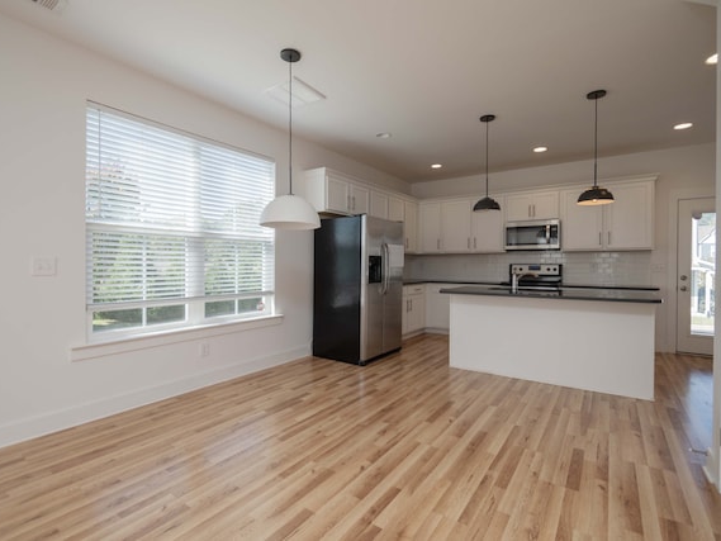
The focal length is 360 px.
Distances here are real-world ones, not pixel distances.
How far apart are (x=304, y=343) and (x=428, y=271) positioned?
10.4 ft

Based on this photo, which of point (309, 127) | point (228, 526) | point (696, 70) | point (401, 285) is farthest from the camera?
point (401, 285)

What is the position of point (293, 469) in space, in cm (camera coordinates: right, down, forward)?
(-39, 116, 208)

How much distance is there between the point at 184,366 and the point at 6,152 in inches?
80.7

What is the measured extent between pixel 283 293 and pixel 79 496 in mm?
2666

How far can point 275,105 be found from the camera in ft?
11.7

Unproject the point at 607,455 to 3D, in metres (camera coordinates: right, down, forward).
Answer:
(1.57, 1.17, 2.22)

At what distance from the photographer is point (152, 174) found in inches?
124

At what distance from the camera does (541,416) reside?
9.22ft

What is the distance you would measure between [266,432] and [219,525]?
35.1 inches

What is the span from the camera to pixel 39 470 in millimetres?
2088

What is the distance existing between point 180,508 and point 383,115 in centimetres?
366

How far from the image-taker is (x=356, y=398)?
10.4ft

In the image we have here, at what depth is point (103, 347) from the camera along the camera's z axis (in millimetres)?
2812

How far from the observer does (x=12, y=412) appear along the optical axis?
2395 mm

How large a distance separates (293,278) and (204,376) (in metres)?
1.50

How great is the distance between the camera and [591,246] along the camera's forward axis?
4.99 metres

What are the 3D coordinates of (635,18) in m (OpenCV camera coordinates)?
(1.75, -1.60, 2.23)

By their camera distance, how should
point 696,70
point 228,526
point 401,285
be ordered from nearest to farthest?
point 228,526
point 696,70
point 401,285

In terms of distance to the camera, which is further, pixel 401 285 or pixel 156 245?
pixel 401 285

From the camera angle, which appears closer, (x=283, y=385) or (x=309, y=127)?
(x=283, y=385)

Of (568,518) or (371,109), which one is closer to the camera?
(568,518)

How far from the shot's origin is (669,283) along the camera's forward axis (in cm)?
474
